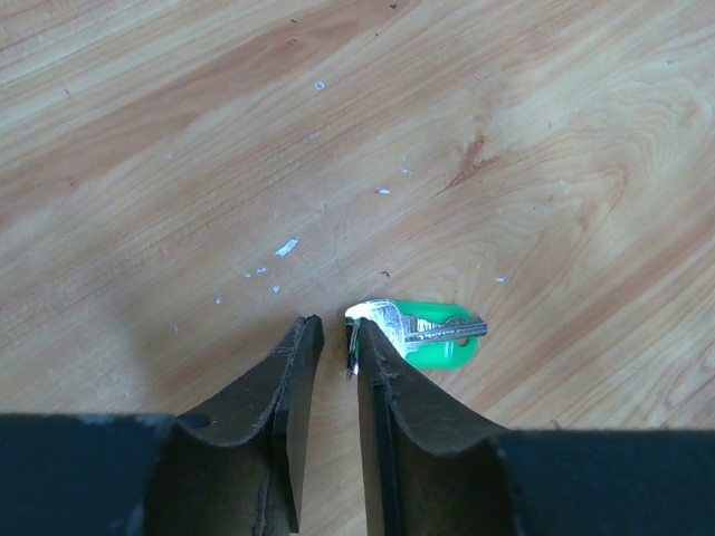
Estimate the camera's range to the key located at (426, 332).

About 6.4 inches.

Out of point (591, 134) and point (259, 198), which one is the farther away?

Point (591, 134).

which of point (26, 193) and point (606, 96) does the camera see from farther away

Point (606, 96).

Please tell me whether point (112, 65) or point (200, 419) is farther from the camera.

Point (112, 65).

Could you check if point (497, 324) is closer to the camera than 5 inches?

No.

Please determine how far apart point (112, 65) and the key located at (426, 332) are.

About 5.0 inches.

